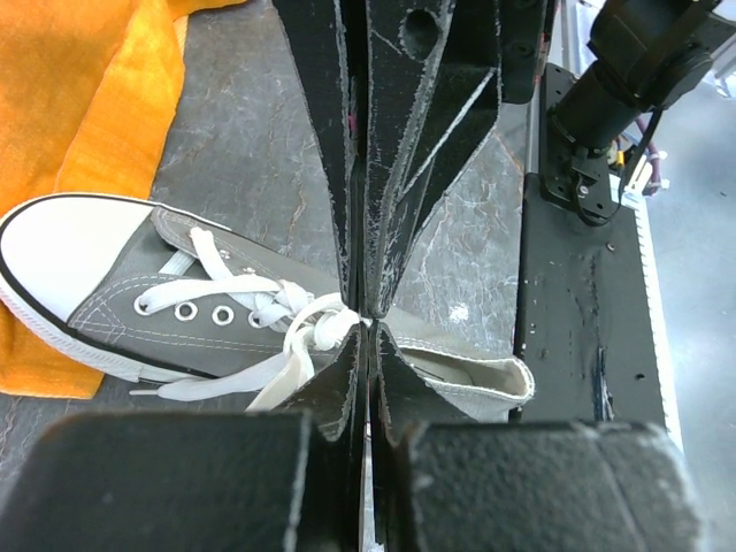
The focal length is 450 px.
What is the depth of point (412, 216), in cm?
14.0
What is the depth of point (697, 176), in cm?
48.6
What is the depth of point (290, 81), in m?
0.355
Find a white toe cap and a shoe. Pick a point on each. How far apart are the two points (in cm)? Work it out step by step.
White toe cap: pixel (62, 242), depth ~ 19.7 cm
Shoe: pixel (144, 290), depth ~ 19.4 cm
Offset in the image plane ~ 4.4 cm
Depth offset = 19.7 - 19.4 = 0.3 cm
Distance = sqrt(offset in the image plane**2 + depth offset**2) = sqrt(4.4**2 + 0.3**2) = 4.4 cm
